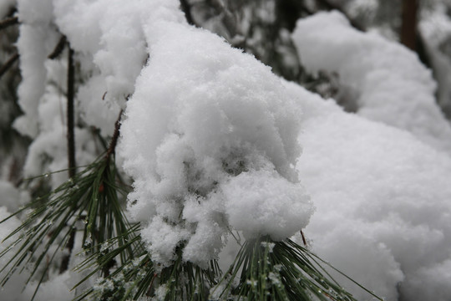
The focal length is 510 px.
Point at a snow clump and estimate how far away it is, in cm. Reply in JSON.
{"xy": [210, 146], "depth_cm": 40.9}
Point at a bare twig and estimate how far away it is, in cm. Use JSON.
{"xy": [69, 146], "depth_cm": 64.0}
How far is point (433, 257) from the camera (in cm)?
53.1
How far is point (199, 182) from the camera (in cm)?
41.4
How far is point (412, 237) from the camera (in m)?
0.53
